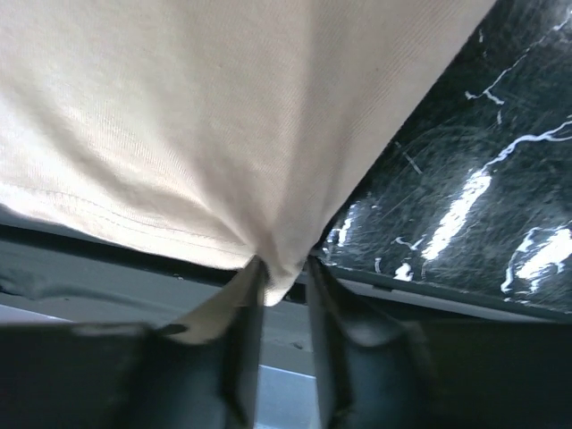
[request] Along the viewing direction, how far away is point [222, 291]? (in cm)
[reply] about 10.2 centimeters
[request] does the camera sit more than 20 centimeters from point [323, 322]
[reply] no
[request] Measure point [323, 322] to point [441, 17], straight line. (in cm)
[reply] about 8.2 centimeters
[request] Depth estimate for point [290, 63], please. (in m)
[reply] about 0.087 meters
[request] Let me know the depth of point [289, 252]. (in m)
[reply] about 0.136 meters
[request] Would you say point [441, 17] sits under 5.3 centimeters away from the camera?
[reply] no
